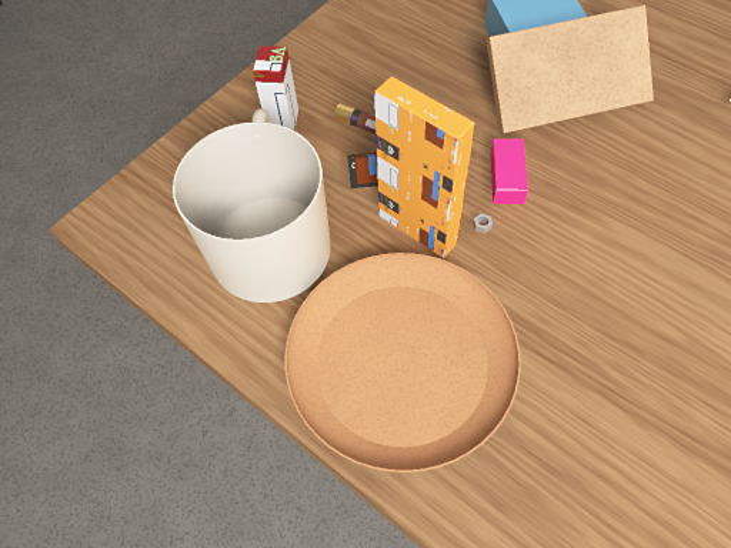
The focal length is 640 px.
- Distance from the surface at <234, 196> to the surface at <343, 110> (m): 0.12 m
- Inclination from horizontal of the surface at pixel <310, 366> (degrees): 26 deg
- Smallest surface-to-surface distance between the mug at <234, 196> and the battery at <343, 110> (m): 0.07 m
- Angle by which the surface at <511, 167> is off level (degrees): 0 deg
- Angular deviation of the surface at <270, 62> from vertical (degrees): 90 deg
